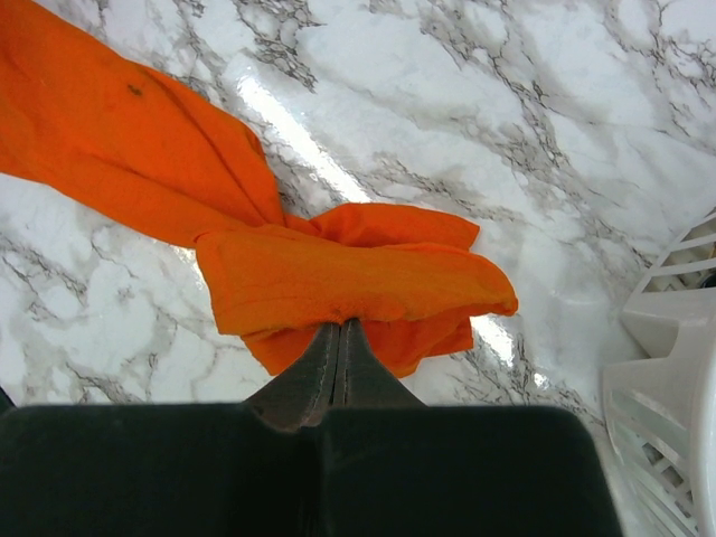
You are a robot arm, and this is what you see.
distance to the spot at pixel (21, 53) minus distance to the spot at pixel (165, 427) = 0.326 metres
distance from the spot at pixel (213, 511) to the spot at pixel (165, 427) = 0.007 metres
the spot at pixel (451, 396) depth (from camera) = 0.342 metres
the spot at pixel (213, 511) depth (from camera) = 0.032 metres
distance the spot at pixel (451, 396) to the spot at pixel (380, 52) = 0.283 metres
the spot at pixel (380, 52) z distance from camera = 0.357 metres
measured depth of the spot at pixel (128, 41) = 0.381 metres
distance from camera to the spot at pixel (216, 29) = 0.373 metres
